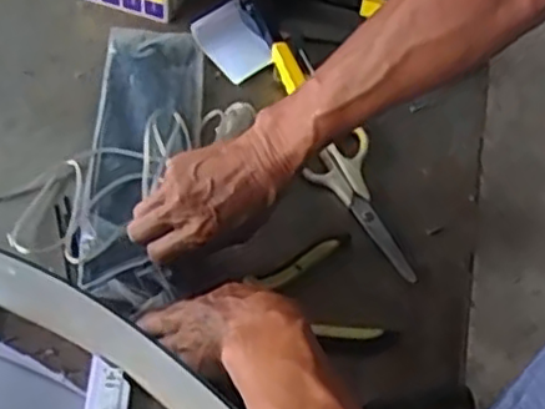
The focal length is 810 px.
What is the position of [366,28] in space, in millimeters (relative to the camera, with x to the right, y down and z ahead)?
(67, -127, 578)

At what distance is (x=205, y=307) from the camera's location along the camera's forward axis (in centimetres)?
53.8

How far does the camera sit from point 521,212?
1.790 metres

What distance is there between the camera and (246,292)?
0.529 meters

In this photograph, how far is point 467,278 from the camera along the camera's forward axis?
2.320ft

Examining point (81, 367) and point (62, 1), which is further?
point (62, 1)

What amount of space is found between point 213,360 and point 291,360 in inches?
3.80

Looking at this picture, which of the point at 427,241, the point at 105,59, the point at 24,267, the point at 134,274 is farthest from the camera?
the point at 105,59

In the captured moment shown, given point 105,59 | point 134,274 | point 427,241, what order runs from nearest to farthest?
point 134,274 → point 427,241 → point 105,59

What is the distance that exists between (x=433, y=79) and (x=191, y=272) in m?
0.264

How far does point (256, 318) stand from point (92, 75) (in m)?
0.428

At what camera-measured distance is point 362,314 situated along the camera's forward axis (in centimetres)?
66.4

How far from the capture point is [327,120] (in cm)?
60.0

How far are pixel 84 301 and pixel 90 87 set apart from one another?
14.99 inches

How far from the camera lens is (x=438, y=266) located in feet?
2.320

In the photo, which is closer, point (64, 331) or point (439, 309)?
point (64, 331)

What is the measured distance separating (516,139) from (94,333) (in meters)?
1.509

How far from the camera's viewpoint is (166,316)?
1.969ft

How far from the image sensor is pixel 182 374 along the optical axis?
0.470 meters

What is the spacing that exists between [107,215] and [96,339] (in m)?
0.203

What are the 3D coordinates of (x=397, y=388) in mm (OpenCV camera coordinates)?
(94, 139, 626)

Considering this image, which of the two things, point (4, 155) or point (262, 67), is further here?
point (262, 67)

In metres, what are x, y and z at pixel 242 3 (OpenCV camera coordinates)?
(-0.033, -0.220, 0.871)
